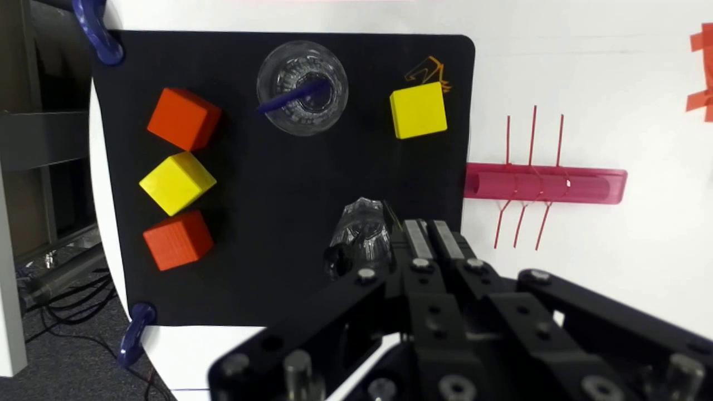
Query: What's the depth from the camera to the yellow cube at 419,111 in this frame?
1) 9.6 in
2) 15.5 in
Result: 2)
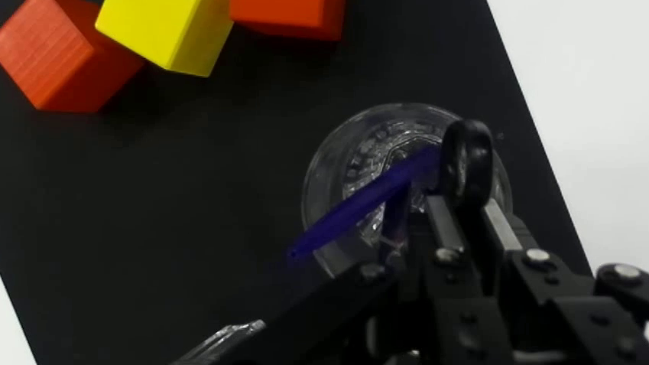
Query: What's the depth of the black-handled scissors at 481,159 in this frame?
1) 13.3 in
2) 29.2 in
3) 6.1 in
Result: 3)
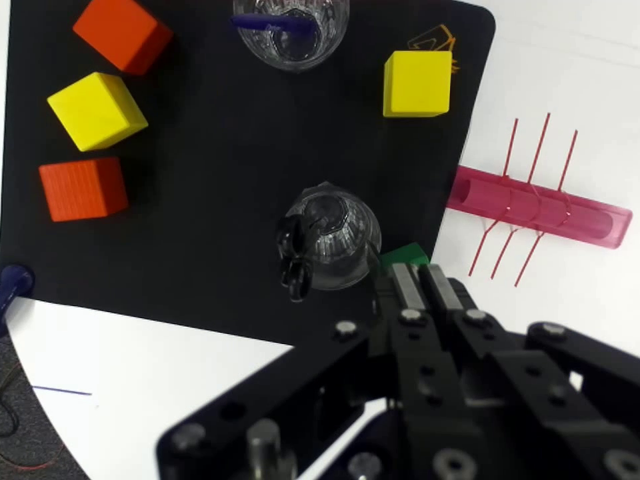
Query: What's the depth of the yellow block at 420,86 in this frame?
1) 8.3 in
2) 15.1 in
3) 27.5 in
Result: 2)
